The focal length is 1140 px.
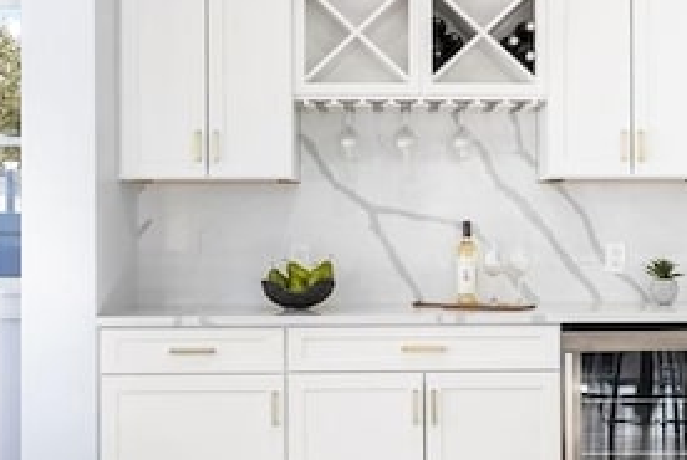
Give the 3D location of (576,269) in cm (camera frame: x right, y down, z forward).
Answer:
(95, 16, 458)

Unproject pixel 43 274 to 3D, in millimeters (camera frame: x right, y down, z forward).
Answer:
(-1027, 154, 3988)

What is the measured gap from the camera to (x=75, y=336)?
3.98m

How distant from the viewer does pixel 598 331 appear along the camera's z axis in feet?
12.9

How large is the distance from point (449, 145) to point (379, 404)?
1190mm

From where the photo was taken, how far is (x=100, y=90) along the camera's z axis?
403 centimetres

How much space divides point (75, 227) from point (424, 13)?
1484mm

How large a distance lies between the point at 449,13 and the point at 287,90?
699 millimetres

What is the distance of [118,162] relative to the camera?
167 inches

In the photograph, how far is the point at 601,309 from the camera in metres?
4.18

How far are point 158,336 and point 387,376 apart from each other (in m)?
0.80

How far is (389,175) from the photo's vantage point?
4611mm

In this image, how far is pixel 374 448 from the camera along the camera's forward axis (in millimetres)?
3954

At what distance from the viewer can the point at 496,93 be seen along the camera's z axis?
13.9 feet

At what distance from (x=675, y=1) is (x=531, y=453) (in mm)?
1771

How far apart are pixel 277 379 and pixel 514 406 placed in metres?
0.83

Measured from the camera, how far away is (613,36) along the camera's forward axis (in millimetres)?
4213

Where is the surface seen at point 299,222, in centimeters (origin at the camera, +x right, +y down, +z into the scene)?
(-17, -3, 462)
